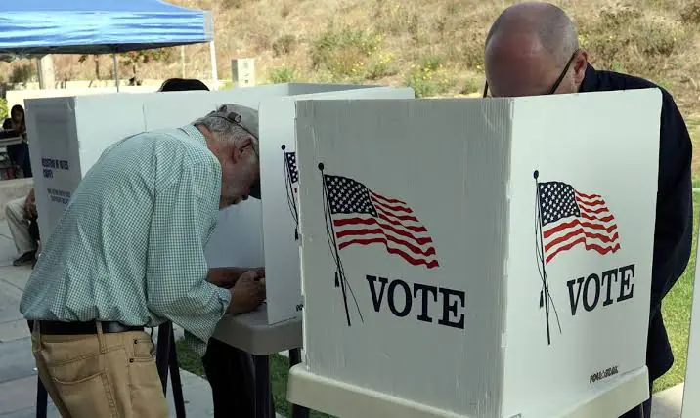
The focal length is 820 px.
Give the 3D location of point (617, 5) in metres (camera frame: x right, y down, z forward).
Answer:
(5.71, -4.35, 17.41)

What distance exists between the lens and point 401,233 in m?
1.39

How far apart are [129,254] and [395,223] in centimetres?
79

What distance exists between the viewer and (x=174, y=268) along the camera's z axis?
1.91 meters

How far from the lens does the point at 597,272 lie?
1430 mm

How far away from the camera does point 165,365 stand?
277 cm

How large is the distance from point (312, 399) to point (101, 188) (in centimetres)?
75

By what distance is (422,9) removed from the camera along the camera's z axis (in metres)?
22.2

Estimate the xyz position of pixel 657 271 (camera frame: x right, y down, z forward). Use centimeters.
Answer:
(65, 13, 173)

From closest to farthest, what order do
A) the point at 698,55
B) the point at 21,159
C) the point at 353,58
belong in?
the point at 21,159 → the point at 698,55 → the point at 353,58

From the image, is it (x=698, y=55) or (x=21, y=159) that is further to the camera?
(x=698, y=55)

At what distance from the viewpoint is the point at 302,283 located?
1582 mm

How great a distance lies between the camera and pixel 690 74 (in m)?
13.9

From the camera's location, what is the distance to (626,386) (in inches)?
61.3

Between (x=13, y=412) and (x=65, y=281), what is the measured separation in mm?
2038

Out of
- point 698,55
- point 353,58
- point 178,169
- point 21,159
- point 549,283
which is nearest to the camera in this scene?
point 549,283

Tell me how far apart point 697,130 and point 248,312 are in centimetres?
998

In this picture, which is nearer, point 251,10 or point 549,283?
point 549,283

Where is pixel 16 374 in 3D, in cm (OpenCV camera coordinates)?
(-169, 84, 414)

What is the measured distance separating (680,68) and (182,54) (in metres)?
14.9

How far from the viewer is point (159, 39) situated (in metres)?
7.35

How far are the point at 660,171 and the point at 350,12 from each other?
2292cm

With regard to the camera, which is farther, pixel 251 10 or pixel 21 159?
pixel 251 10
